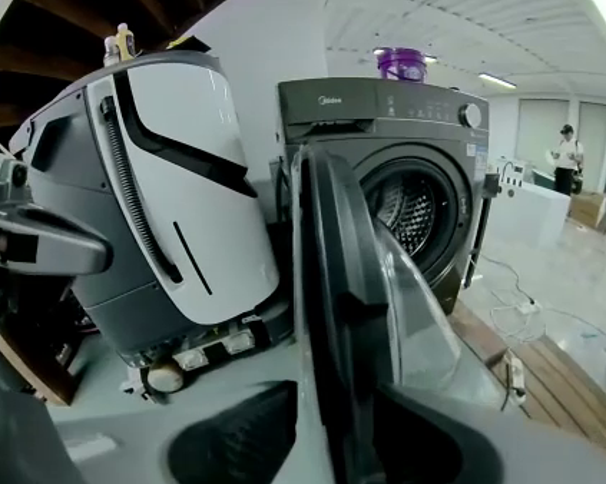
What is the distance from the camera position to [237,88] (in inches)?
60.49

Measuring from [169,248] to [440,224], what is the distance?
2.642 feet

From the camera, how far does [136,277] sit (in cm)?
54.3

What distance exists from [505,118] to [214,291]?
6.800 m

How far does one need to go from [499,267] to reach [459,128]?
1.795 metres

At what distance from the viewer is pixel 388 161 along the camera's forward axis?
473 mm

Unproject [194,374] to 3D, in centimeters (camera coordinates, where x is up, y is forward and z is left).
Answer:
(-52.4, 75.8, 46.8)

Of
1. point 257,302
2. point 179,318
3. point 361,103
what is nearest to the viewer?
point 361,103

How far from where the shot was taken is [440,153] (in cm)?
47.9

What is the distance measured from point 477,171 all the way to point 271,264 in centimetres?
73.3

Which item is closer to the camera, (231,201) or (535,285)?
(231,201)

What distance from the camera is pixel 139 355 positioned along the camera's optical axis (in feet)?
2.160

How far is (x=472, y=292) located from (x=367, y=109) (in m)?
1.546

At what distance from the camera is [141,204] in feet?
1.649

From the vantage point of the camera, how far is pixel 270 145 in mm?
1744

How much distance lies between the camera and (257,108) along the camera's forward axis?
162.4cm

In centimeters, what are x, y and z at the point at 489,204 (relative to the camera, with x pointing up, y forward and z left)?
(27.5, 104.0, -111.0)

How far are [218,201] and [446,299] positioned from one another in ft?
2.807

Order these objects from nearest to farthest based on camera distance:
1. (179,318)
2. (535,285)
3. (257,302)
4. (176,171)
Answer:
1. (176,171)
2. (179,318)
3. (257,302)
4. (535,285)

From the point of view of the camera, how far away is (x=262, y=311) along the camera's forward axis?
0.760m

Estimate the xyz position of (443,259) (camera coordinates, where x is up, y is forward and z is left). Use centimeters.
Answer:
(-4.8, 62.2, -46.0)

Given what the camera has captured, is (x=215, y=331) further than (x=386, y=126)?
Yes

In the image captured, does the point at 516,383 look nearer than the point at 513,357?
Yes
